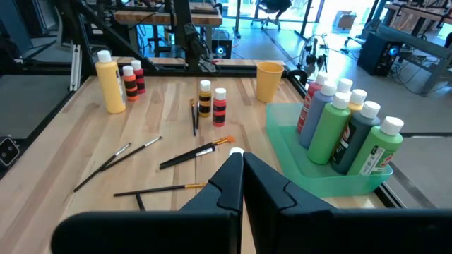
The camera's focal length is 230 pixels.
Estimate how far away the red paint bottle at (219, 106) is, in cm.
60.5
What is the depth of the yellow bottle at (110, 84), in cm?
57.9
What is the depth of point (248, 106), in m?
0.69
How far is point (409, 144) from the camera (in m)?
1.93
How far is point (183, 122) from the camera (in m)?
0.60
